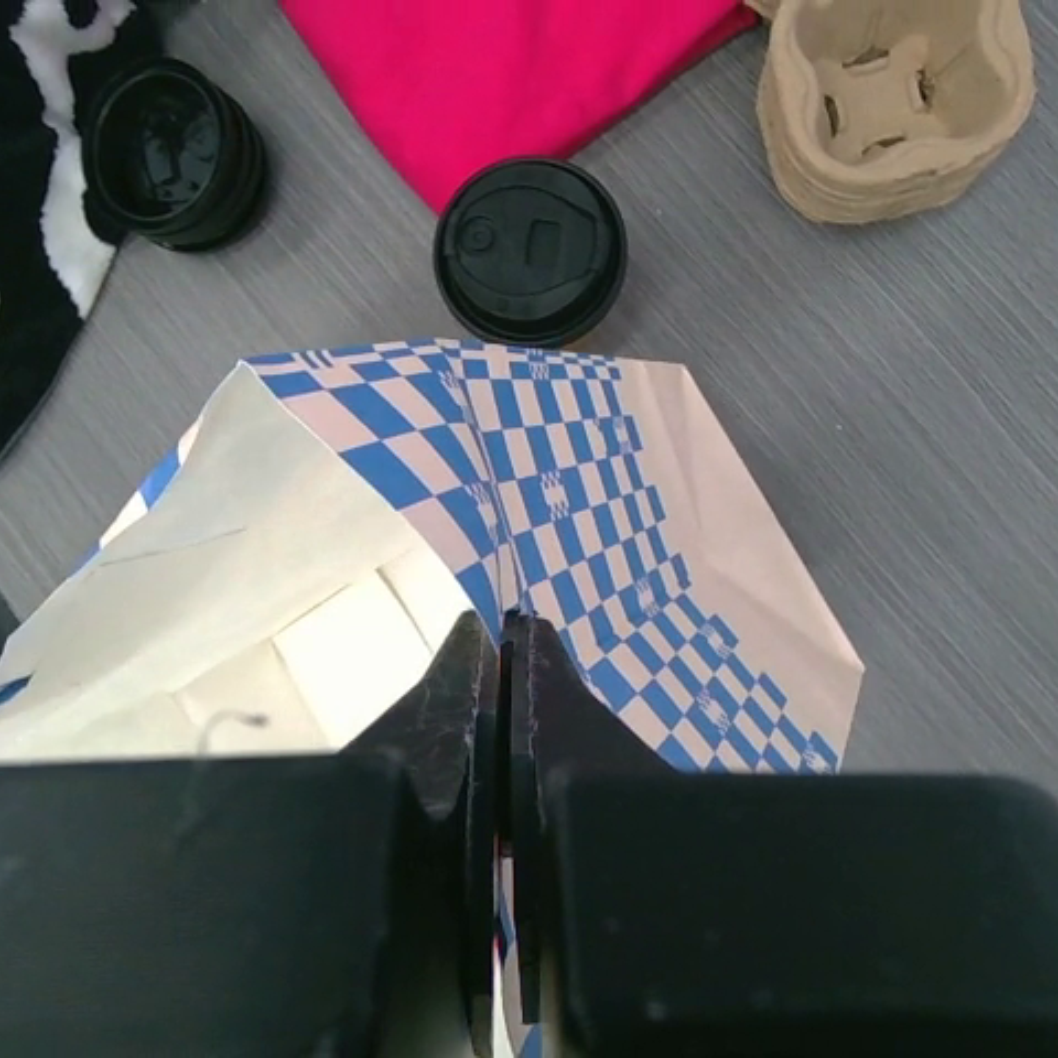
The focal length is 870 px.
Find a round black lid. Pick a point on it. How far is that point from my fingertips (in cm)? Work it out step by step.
Where the fingertips would meet: at (511, 632), depth ≈ 14.9 cm
Round black lid: at (532, 241), depth ≈ 38.1 cm
Forward = object depth - fingertip depth = 38.1 - 14.9 = 23.2 cm
Right of the fingertips ≈ 0.5 cm
Down from the fingertips ≈ -14.5 cm
Straight-line distance = sqrt(forward^2 + right^2 + down^2) = sqrt(23.2^2 + 0.5^2 + (-14.5)^2) = 27.4 cm
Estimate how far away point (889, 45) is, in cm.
41.5
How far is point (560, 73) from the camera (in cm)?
46.4
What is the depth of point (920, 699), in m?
0.461
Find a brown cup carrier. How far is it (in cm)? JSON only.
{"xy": [889, 98], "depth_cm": 41.9}
